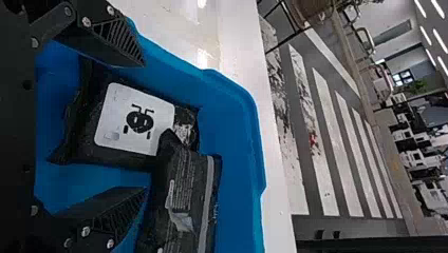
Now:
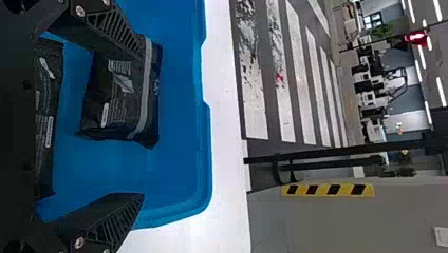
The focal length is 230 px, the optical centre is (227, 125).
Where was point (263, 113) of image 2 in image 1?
[301, 184]
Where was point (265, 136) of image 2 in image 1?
[306, 211]
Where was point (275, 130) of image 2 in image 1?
[315, 203]
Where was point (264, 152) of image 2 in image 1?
[308, 231]
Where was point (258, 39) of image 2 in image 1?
[289, 108]
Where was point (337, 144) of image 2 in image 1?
[389, 215]
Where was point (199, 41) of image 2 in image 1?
[259, 190]
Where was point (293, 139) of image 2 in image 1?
[336, 212]
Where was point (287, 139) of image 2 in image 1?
[330, 213]
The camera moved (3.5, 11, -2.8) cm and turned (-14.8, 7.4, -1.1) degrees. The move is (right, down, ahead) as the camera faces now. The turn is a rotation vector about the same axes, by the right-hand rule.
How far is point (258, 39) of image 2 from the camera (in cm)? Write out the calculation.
Match in image 1: (289, 108)
Lens distortion: small
With the camera's turn undone = (289, 108) rotated by (14.8, -7.4, 1.1) degrees = (261, 48)
Parallax in y = 48 - 39 = 9 px, too small to triangulate
Depth ≈ 236.3 cm
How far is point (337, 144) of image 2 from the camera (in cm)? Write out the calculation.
Match in image 1: (389, 215)
Lens distortion: small
With the camera's turn undone = (389, 215) rotated by (14.8, -7.4, 1.1) degrees = (339, 150)
Parallax in y = 150 - 144 = 6 px, too small to triangulate
Depth ≈ 447.1 cm
